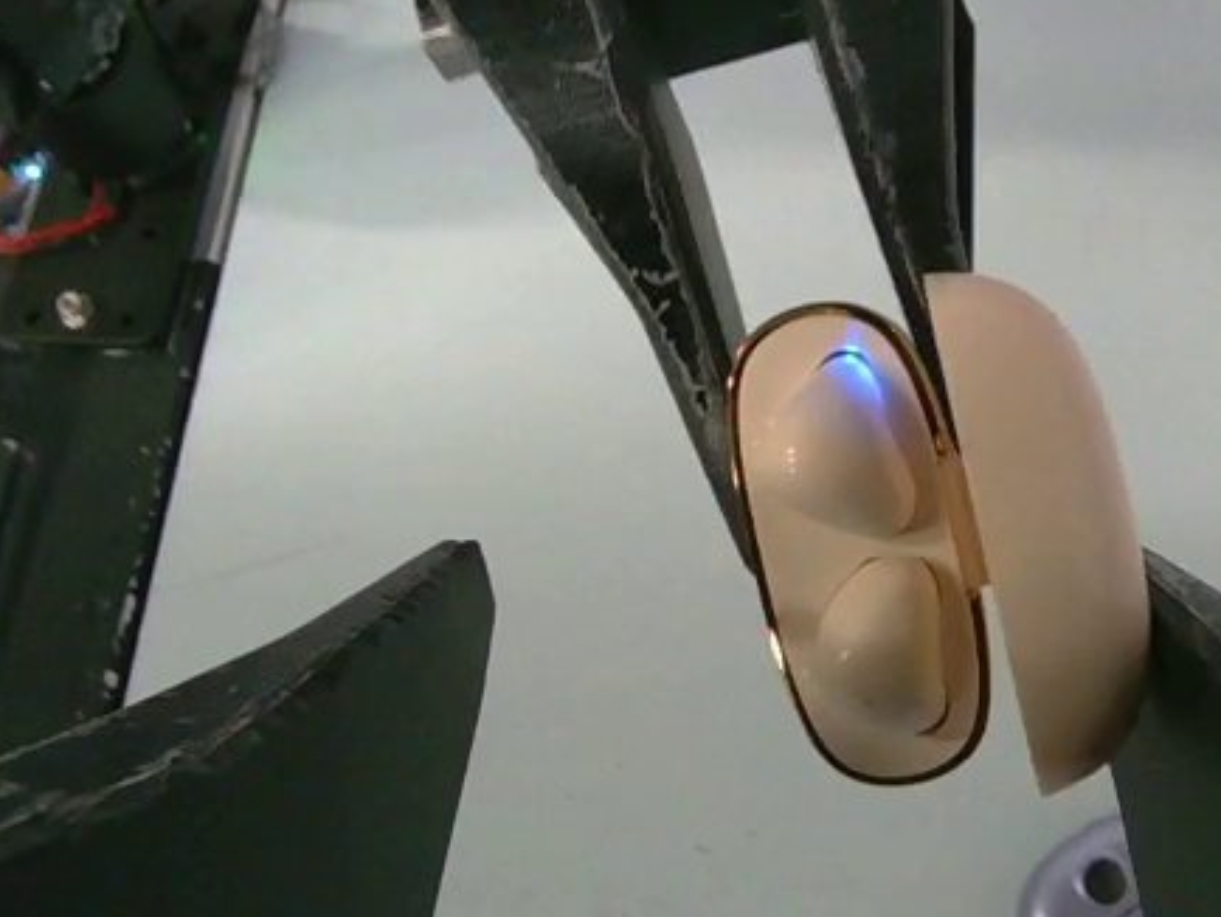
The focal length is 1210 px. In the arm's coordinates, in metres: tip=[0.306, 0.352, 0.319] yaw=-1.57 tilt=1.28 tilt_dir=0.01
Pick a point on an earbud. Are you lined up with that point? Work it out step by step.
Earbud: at (834, 465)
Where the gripper would land if it went straight down: (785, 566)
Error right in the picture ≈ 0.005 m
Error up in the picture ≈ 0.002 m
Picture right, in the arm's axes = (cos(yaw), sin(yaw)) = (cos(-1.57), sin(-1.57)) = (0.001, -1.000)
Picture up, in the arm's axes = (-sin(yaw), cos(yaw)) = (1.000, 0.001)
Move = error right × picture right + error up × picture up = 0.005 × (0.001, -1.000) + 0.002 × (1.000, 0.001) = (0.002, -0.005) m
Target = tip + move = (0.306, 0.352) + (0.002, -0.005) = (0.308, 0.347) m
Distance to move = √(0.002² + (-0.005)²) = 0.005 m
Lined up (within 0.02 m)? 0.005 < 0.02, so yes
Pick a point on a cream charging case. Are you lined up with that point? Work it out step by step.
Cream charging case: at (907, 507)
Where the gripper would land if it went straight down: (785, 566)
Error right in the picture ≈ 0.013 m
Error up in the picture ≈ -0.001 m
Picture right, in the arm's axes = (cos(yaw), sin(yaw)) = (cos(-1.57), sin(-1.57)) = (0.001, -1.000)
Picture up, in the arm's axes = (-sin(yaw), cos(yaw)) = (1.000, 0.001)
Move = error right × picture right + error up × picture up = 0.013 × (0.001, -1.000) + (-0.001) × (1.000, 0.001) = (-0.001, -0.013) m
Target = tip + move = (0.306, 0.352) + (-0.001, -0.013) = (0.305, 0.339) m
Distance to move = √((-0.001)² + (-0.013)²) = 0.013 m
Lined up (within 0.02 m)? 0.013 < 0.02, so yes
